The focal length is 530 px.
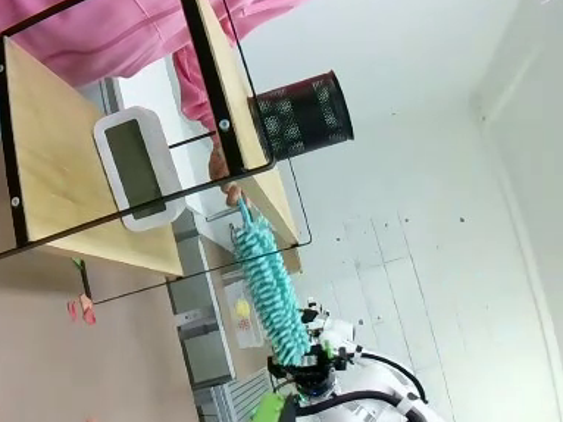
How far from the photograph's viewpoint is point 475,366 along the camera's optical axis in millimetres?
3340

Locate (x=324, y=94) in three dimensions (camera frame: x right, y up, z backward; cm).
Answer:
(5.0, 13.3, -59.8)

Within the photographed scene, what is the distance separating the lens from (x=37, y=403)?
0.576 m

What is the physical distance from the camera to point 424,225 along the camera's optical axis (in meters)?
3.589

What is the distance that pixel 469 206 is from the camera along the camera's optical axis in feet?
11.861

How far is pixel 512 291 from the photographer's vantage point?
3448 mm

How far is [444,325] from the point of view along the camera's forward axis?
341.3cm

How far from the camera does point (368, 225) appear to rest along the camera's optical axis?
3601mm

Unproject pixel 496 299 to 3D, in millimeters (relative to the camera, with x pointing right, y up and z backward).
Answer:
(1495, -573, -3445)

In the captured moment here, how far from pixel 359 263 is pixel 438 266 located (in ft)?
1.818

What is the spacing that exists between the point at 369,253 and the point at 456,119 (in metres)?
1.219

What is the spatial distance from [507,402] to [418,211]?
4.808ft

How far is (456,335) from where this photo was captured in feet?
11.134

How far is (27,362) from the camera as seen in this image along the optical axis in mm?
590

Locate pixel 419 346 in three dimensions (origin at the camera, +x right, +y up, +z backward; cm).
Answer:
(93.3, -87.6, -337.3)
